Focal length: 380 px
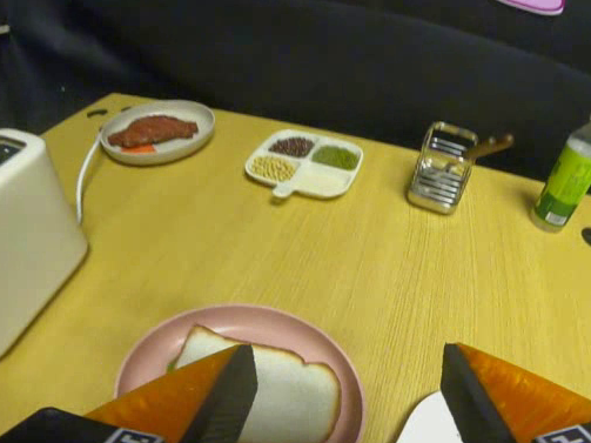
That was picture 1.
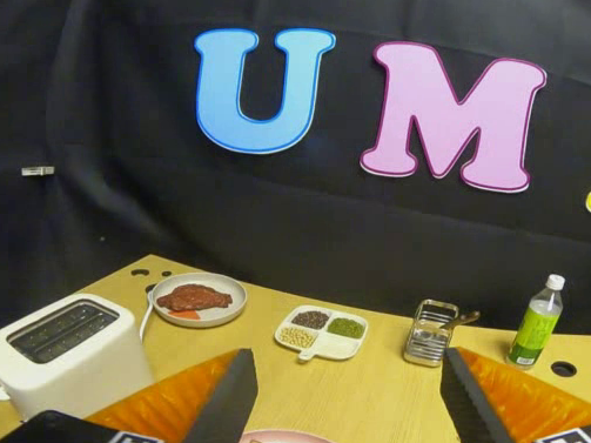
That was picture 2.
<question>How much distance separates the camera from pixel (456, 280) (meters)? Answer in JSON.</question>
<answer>{"estimate_m": 0.782}</answer>
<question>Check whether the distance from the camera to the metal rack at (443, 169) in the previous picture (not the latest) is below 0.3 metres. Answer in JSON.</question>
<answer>{"estimate": false}</answer>
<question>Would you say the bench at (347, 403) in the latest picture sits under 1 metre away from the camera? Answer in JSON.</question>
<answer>{"estimate": true}</answer>
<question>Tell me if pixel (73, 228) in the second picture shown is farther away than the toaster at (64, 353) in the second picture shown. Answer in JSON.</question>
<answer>{"estimate": true}</answer>
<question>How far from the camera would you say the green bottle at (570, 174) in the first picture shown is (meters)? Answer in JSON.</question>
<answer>{"estimate_m": 0.411}</answer>
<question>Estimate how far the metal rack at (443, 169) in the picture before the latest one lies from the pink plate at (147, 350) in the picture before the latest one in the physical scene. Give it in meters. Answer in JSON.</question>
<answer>{"estimate_m": 0.433}</answer>
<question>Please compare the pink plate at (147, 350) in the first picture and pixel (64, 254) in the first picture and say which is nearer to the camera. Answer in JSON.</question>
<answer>{"estimate": "pink plate at (147, 350) in the first picture"}</answer>
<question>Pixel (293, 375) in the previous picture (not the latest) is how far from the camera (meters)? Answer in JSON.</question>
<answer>{"estimate_m": 0.284}</answer>
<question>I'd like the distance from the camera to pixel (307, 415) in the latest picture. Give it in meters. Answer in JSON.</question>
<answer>{"estimate_m": 0.488}</answer>
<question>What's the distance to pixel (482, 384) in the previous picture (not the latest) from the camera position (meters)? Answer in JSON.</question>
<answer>{"estimate_m": 0.105}</answer>
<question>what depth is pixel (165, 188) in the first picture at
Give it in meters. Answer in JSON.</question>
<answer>{"estimate_m": 0.522}</answer>
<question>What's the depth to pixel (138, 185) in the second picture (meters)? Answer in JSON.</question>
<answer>{"estimate_m": 1.007}</answer>
